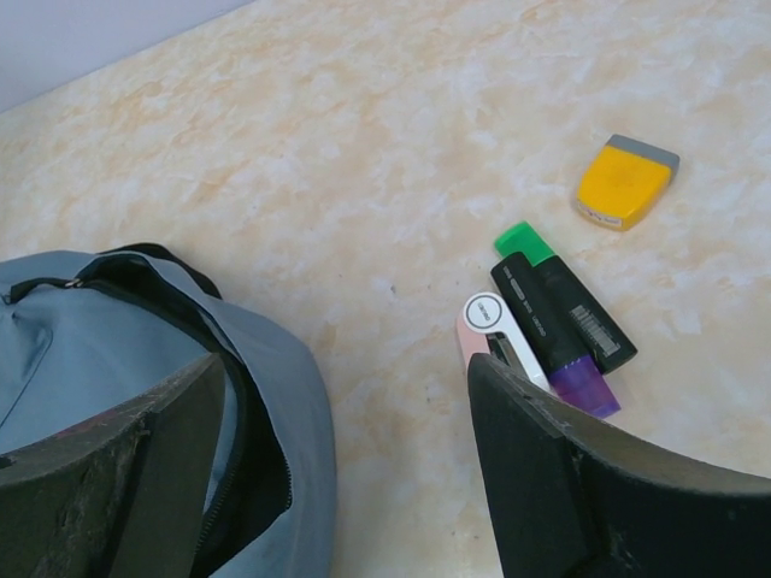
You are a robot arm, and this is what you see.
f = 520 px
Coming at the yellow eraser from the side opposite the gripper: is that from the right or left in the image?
right
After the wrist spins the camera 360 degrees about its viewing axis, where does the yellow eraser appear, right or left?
right
